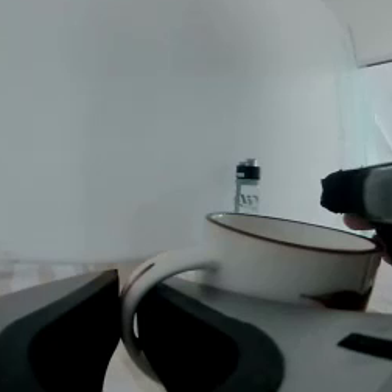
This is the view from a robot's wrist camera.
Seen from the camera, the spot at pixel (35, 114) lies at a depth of 355 millimetres.
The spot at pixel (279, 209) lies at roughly 963 millimetres from the camera.
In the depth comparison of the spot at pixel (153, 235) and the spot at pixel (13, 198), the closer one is the spot at pixel (13, 198).
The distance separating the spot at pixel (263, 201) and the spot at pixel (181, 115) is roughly 463 millimetres.
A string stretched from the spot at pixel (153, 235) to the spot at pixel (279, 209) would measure 581 millimetres.
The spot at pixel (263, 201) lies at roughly 880 millimetres from the camera.
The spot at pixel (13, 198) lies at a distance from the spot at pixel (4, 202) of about 20 millimetres.
